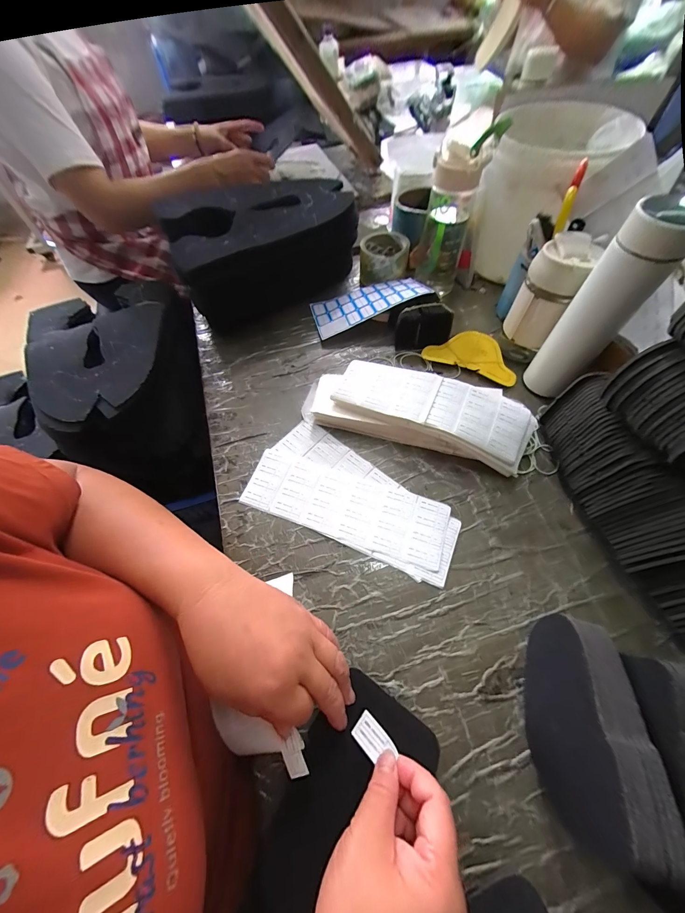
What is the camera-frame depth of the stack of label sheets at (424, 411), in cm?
43.0
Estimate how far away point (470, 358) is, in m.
0.49
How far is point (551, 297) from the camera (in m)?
0.42
